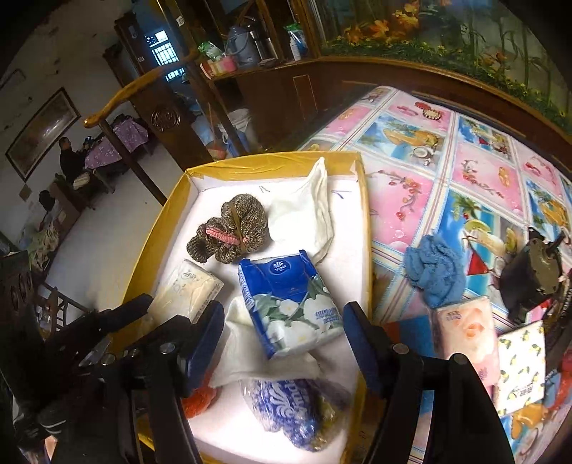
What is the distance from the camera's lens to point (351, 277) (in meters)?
0.188

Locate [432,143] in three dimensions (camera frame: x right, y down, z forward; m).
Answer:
(0.246, -0.169, 0.267)

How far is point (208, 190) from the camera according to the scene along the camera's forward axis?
0.990ft

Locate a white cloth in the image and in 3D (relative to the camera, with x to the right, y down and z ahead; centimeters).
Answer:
(250,353), at (-2.1, 7.2, 13.4)

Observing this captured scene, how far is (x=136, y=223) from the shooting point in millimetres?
1823

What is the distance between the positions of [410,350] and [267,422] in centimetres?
11.6

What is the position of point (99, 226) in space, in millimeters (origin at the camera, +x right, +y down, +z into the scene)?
(-2419, -271, 2138)

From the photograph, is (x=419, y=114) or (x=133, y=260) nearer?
(x=419, y=114)

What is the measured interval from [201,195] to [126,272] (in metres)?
1.699

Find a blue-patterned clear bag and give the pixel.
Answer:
[286, 403]

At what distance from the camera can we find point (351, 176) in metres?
0.243

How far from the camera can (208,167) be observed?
0.885 ft

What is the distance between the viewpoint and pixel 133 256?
61.50 inches

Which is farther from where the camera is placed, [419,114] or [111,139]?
[111,139]

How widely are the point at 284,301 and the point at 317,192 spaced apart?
117 millimetres

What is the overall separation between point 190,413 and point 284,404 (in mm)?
83

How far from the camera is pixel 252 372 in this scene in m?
0.129

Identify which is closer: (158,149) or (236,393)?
(236,393)

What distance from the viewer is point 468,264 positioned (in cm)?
16.2
